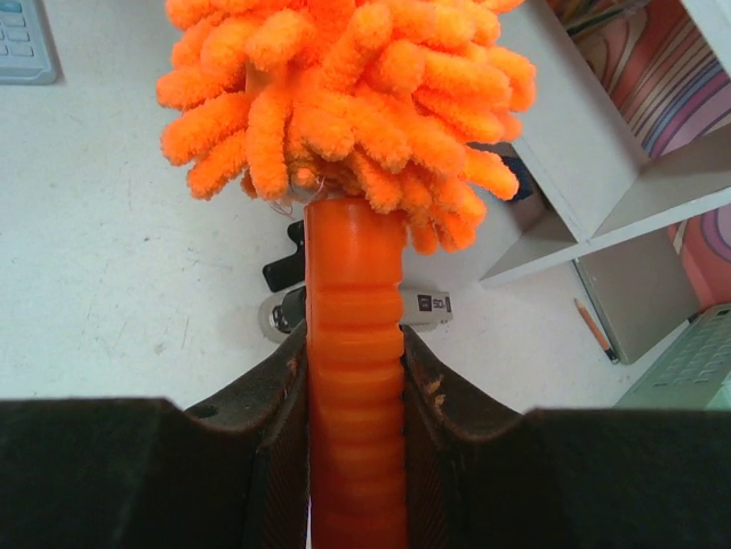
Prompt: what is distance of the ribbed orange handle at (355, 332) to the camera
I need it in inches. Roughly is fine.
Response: 4 in

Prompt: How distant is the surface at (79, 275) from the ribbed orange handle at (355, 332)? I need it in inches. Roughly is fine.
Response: 10 in

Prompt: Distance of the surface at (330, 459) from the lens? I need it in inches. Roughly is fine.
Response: 4 in

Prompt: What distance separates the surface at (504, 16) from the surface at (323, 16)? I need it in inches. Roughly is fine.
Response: 13 in

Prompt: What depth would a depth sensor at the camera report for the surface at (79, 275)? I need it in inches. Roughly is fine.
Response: 11 in

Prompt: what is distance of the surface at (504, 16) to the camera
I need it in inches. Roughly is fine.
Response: 14 in

